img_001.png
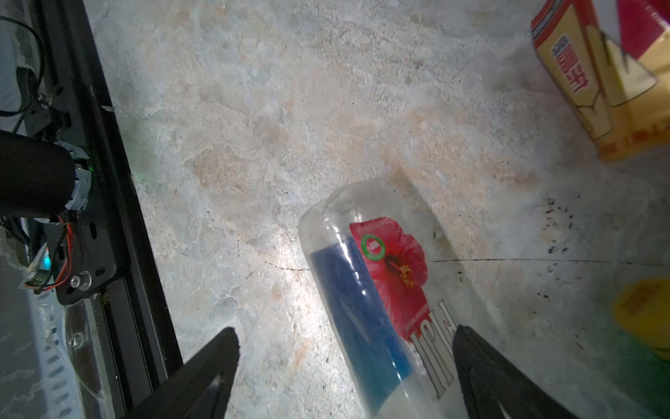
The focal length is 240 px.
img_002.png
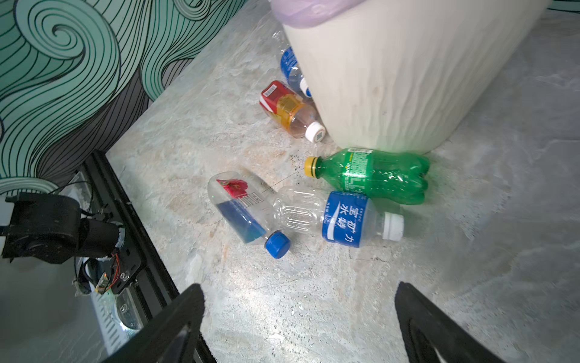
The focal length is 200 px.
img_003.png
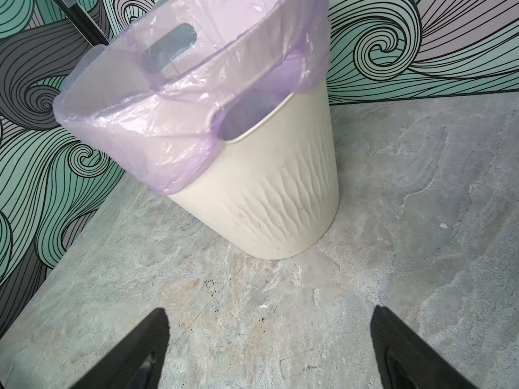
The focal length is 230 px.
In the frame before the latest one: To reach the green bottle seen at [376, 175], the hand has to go right.
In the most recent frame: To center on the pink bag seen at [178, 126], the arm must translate left.
